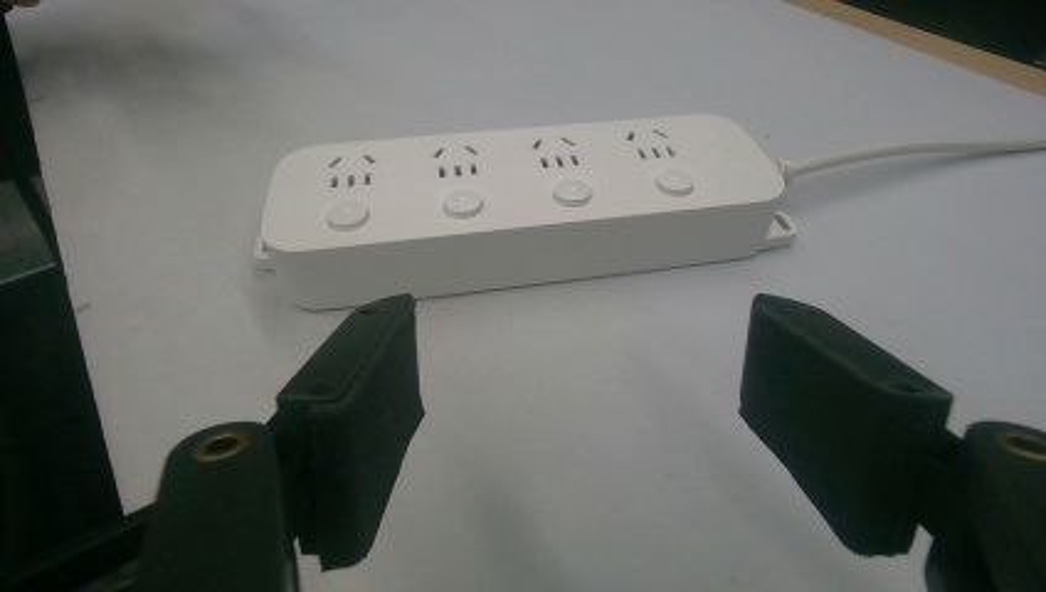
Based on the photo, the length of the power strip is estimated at 20.1 cm.
